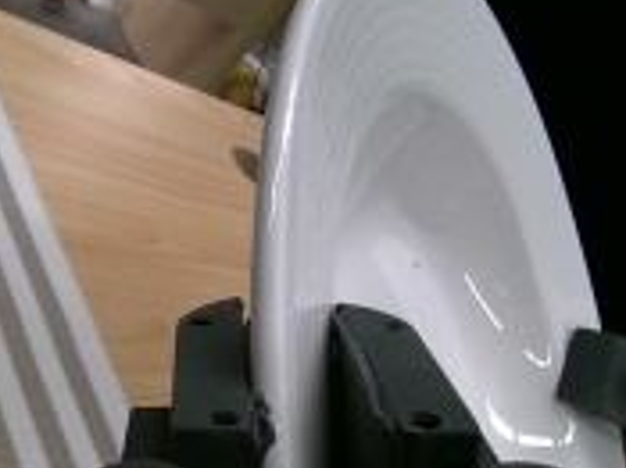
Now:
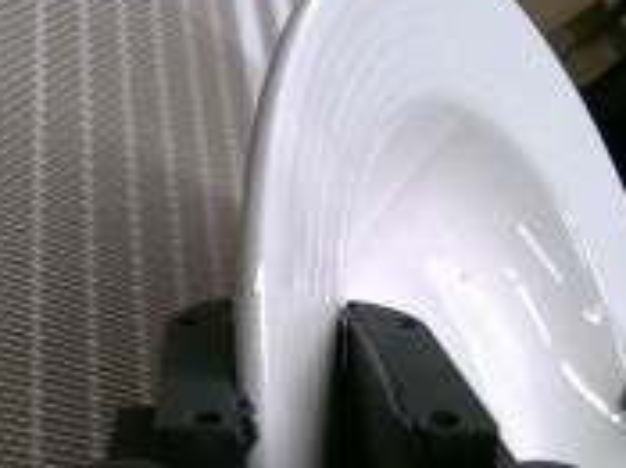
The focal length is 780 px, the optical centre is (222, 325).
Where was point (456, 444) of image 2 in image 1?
on the gripper
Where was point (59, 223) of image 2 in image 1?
out of view
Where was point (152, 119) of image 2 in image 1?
out of view
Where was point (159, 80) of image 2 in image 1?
out of view
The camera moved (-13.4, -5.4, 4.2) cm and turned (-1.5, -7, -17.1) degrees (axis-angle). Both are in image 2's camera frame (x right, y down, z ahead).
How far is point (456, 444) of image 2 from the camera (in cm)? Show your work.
In image 1: it moves with the camera, so can't triangulate
Depth ≈ 7.2 cm
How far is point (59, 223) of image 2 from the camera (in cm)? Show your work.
In image 1: out of view, so can't triangulate
Depth ≈ 16.2 cm
